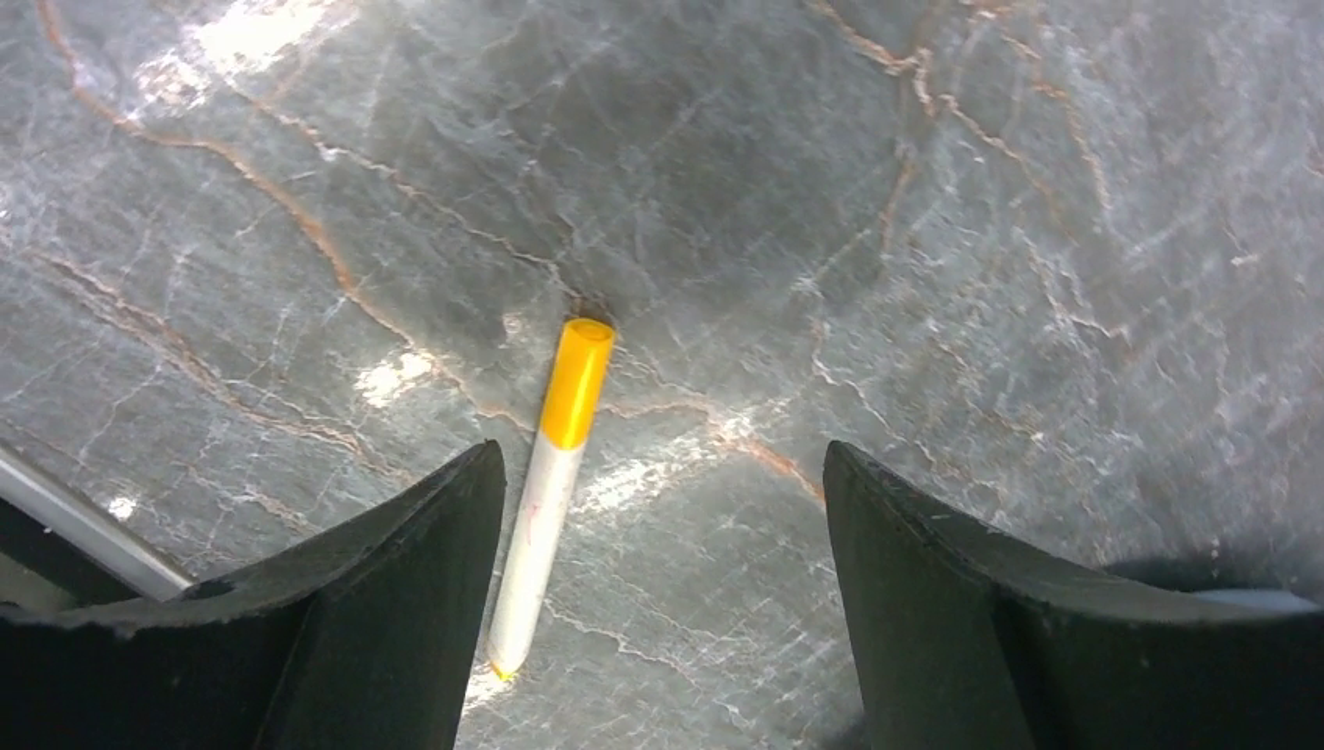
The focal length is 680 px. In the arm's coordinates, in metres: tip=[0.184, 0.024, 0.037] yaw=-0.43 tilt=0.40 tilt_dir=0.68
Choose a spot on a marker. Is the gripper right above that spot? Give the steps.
Marker: pixel (586, 335)
Where the gripper would land: (643, 392)
Error right in the image ≈ -0.013 m
Error up in the image ≈ 0.021 m
Image right, in the arm's axes = (cos(yaw), sin(yaw)) = (cos(-0.43), sin(-0.43)) = (0.909, -0.417)
Image up, in the arm's axes = (-sin(yaw), cos(yaw)) = (0.417, 0.909)
Move = error right × image right + error up × image up = -0.013 × (0.909, -0.417) + 0.021 × (0.417, 0.909) = (-0.003, 0.025) m
Target = tip + move = (0.184, 0.024) + (-0.003, 0.025) = (0.181, 0.049) m
Length of the move = √((-0.003)² + 0.025²) = 0.025 m
Lined up (within 0.02 m)? 0.025 ≥ 0.02, so no
